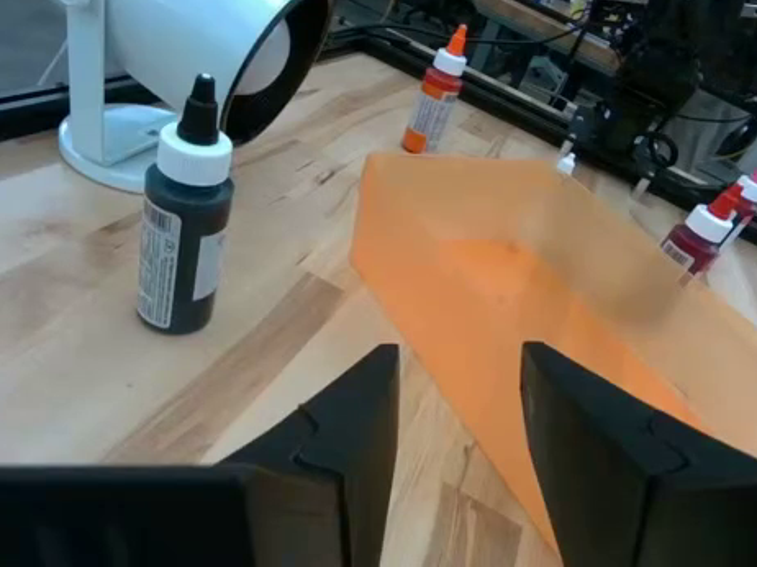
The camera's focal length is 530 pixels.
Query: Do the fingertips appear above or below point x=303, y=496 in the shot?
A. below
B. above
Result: B
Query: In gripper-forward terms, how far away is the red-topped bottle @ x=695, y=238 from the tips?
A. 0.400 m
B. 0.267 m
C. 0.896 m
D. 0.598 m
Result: B
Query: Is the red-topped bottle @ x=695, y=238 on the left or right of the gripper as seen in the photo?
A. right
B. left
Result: A
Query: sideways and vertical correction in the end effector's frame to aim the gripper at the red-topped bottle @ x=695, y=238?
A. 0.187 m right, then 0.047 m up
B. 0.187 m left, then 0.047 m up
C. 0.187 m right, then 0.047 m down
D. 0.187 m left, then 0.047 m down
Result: C
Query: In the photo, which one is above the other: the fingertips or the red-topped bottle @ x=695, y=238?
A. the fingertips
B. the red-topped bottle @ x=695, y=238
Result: B
